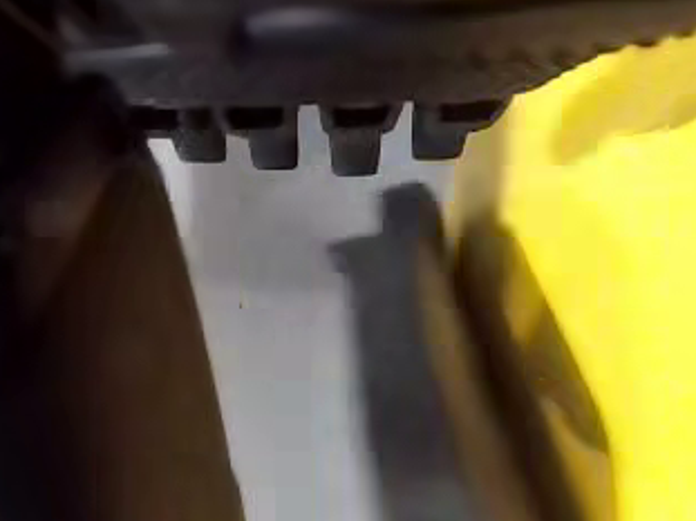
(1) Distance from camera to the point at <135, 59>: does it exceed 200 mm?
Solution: No
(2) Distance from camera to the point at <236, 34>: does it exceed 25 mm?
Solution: Yes
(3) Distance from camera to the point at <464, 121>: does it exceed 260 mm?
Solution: No
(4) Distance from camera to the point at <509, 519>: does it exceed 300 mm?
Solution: No
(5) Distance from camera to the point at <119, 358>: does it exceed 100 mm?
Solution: No
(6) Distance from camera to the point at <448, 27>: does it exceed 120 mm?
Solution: No
